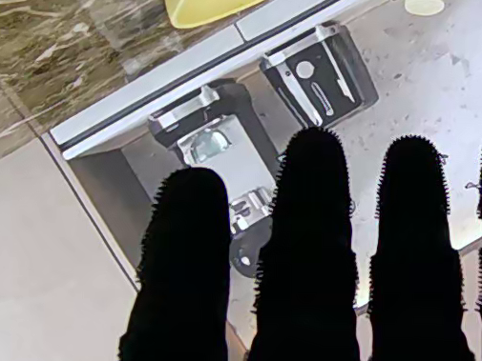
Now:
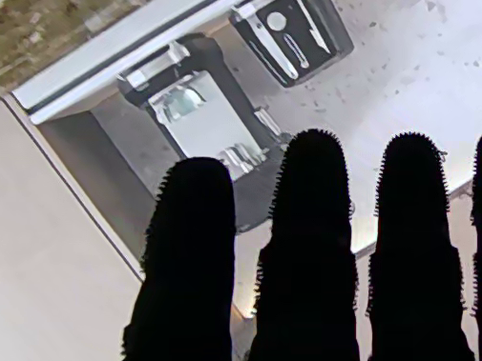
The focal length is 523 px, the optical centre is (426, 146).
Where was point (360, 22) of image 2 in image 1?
[385, 73]
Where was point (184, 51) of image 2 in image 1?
[214, 95]
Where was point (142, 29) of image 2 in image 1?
[177, 73]
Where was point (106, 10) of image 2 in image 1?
[145, 56]
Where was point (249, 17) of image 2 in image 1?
[279, 65]
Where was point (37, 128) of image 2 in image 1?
[68, 163]
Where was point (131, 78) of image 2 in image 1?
[161, 119]
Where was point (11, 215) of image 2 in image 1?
[36, 248]
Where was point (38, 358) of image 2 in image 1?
out of view
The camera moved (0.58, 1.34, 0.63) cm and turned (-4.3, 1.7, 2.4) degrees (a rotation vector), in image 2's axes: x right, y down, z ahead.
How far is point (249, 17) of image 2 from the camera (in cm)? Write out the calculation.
Same point in image 1: (279, 65)
Lens distortion: small
Without the rotation = (279, 65) rotated by (4.3, -1.7, -2.4) degrees = (256, 30)
Shift in y = 30 - 17 = 13 px
Pixels from centre = 30 - 146 = -116 px
Depth = (focal length × move down - pixels from centre × move ahead) / shift = (523 × 1.34 - (-116) × 0.63) / 13 = (700.82 - (-73.08)) / 13 = 773.9 / 13 = 59.5 cm
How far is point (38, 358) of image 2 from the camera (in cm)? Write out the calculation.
Same point in image 1: out of view, so can't triangulate
Depth by eye ≈ 56.4 cm
